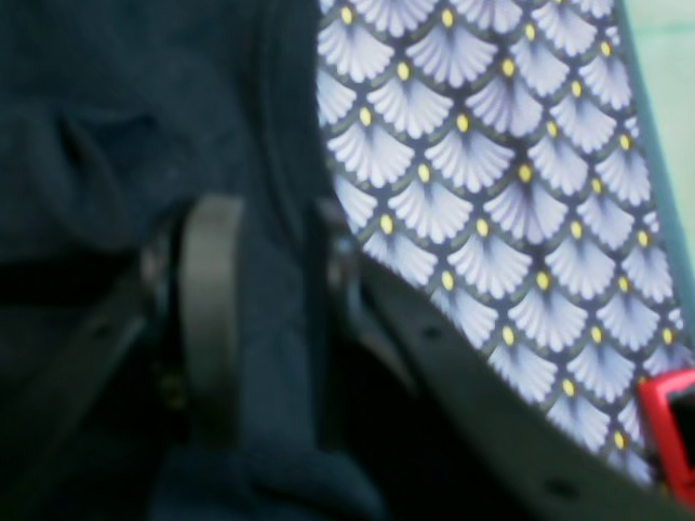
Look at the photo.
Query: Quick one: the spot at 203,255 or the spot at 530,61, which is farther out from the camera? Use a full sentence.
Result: In this photo, of the spot at 530,61 and the spot at 203,255, the more distant one is the spot at 530,61.
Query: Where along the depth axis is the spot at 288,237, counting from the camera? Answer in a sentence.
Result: The camera's distance to the spot at 288,237 comes out to 18.6 cm.
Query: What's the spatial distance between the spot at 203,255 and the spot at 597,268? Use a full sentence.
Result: In the real scene, the spot at 203,255 and the spot at 597,268 are separated by 18.8 cm, point to point.
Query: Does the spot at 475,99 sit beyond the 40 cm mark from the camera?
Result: No
